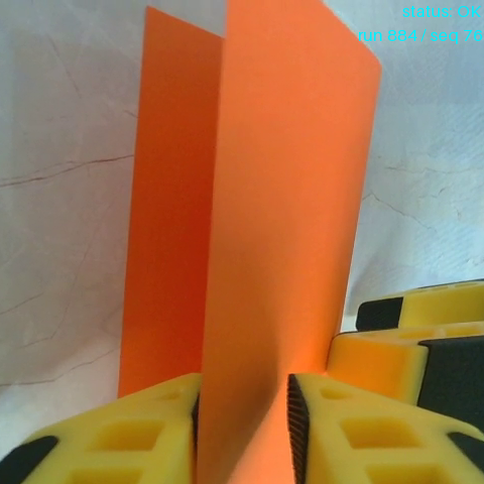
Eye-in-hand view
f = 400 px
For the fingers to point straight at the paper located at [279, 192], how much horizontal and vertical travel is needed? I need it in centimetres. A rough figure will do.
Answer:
Shift it 1 cm to the right and 4 cm up.
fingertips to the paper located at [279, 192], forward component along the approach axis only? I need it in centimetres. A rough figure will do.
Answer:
Close to 2 cm.
